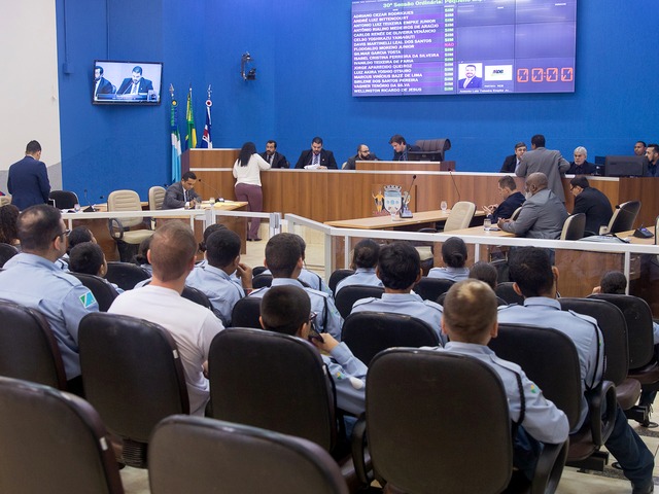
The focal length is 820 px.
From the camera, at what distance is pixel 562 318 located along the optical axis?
2.90 m

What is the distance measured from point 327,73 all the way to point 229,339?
12.0 m

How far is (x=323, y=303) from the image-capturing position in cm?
339

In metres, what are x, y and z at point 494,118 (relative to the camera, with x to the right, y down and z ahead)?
(2.54, -1.97, 12.66)

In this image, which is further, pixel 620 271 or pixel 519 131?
pixel 519 131

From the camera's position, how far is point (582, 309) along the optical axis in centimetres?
335

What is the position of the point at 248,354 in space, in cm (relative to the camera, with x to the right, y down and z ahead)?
(-23, 31, 235)

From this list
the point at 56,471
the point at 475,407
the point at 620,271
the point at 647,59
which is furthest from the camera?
the point at 647,59

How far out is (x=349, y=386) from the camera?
2.46 m

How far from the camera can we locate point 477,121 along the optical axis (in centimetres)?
1280

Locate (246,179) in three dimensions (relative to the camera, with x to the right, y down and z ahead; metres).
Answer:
(-1.19, -0.97, 11.84)

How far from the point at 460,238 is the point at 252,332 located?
3288mm

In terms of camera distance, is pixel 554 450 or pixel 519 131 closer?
pixel 554 450

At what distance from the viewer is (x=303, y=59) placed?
14148mm

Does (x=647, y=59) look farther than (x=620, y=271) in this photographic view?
Yes

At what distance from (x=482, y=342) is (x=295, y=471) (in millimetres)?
1064

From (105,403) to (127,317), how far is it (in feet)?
1.09

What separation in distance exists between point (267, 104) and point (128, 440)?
12059mm

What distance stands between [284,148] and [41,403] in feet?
42.4

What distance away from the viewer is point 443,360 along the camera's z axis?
2102mm

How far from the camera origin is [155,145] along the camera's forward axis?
12.8 metres

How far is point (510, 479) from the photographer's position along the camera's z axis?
2.18m

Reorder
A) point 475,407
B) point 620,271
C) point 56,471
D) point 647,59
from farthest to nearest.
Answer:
1. point 647,59
2. point 620,271
3. point 475,407
4. point 56,471
